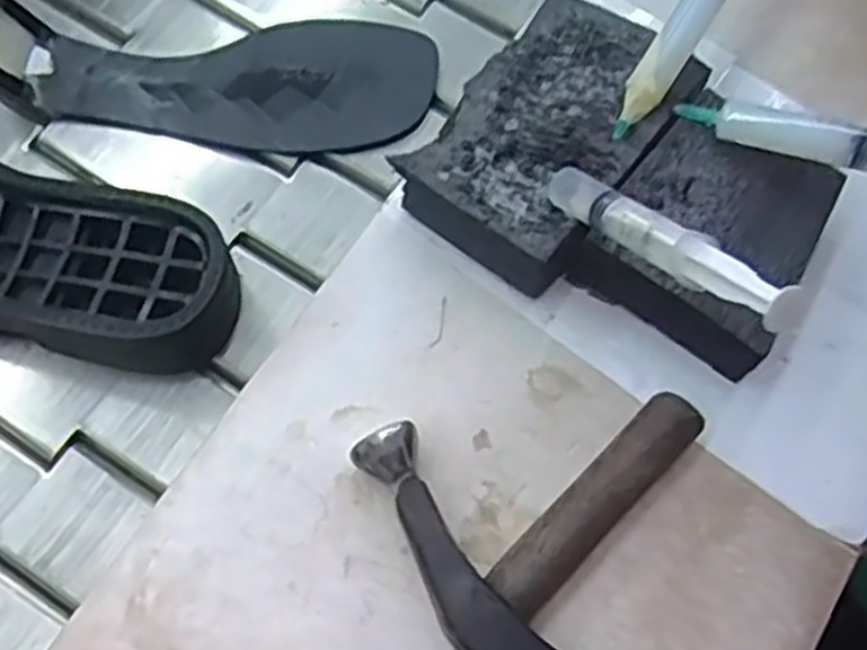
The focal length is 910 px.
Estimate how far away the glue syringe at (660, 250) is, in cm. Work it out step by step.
Edge pixels: (548, 182), (801, 315)
Physical size ≈ 10.5 cm
Size in the image = √((801 - 548)² + (315 - 182)²) = 286 px
Distance = focal length × physical size / size in the image = 910 × 10.5 / 286 = 33.4 cm
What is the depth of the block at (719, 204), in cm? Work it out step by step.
Edge pixels: (833, 168), (709, 367)
Physical size ≈ 10.1 cm
Size in the image = √((833 - 709)² + (367 - 168)²) = 234 px
Distance = focal length × physical size / size in the image = 910 × 10.1 / 234 = 39.3 cm
